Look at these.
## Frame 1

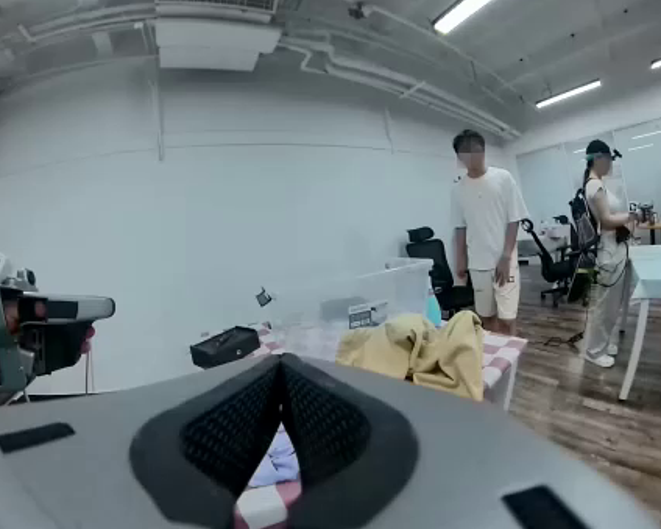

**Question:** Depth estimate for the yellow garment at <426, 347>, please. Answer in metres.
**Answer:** 0.58

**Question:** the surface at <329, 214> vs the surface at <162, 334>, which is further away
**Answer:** surface at <329, 214>

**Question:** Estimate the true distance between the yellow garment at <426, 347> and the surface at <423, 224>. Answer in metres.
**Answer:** 2.72

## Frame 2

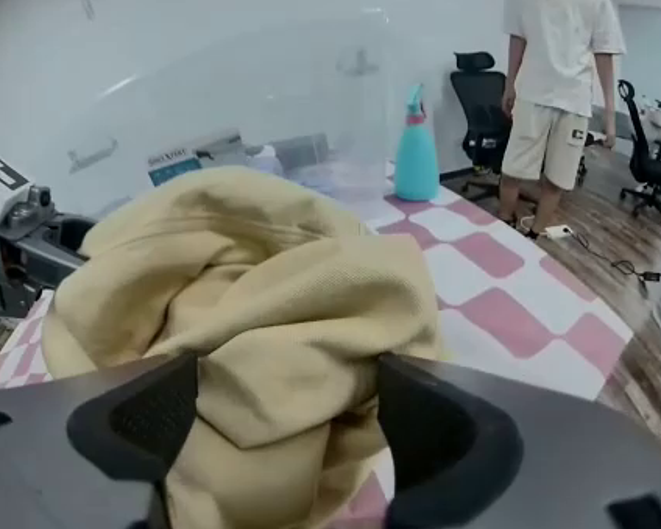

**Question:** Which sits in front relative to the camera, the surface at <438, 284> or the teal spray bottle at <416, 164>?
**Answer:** surface at <438, 284>

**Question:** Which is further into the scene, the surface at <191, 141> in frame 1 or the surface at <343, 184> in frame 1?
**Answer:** surface at <343, 184> in frame 1

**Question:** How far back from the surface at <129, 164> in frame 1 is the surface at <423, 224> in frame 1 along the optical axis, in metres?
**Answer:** 1.67

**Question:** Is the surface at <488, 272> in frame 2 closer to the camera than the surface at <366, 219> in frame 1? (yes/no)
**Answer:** yes

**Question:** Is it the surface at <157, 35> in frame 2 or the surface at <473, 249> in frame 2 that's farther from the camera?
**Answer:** surface at <157, 35> in frame 2

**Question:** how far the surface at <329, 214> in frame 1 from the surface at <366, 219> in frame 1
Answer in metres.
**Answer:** 0.47

